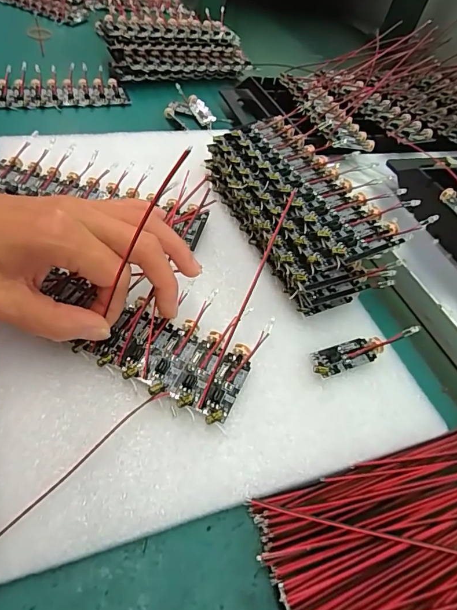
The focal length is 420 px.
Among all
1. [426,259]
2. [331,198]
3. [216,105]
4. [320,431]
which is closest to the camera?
[320,431]

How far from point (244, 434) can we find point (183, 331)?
0.063 meters

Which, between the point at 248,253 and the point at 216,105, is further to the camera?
the point at 216,105

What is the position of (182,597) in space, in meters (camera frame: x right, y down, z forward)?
(-0.018, 0.113, 0.175)

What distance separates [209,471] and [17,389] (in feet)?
0.327

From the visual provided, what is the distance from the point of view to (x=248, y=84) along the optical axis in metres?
0.445

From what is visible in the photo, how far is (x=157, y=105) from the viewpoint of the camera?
433 millimetres

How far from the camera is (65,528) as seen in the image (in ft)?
0.568

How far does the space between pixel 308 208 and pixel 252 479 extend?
0.545 ft

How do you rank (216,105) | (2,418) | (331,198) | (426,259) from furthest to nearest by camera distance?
1. (216,105)
2. (426,259)
3. (331,198)
4. (2,418)

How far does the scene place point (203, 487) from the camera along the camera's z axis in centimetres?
19.2

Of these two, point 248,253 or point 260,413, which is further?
point 248,253

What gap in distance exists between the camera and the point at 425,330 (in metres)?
0.287

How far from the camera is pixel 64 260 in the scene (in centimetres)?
18.1

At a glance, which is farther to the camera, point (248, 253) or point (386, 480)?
point (248, 253)

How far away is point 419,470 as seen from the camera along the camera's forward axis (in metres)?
0.214

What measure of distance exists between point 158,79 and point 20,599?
47.3 centimetres

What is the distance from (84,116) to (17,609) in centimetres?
39.6

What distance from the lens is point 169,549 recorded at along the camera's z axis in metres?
0.184

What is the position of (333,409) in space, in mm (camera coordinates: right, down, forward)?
(55, 54, 228)

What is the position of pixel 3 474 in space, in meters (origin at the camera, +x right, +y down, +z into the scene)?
(-0.095, 0.071, 0.181)

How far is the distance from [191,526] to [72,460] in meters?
0.059

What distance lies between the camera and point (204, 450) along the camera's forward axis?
0.660ft
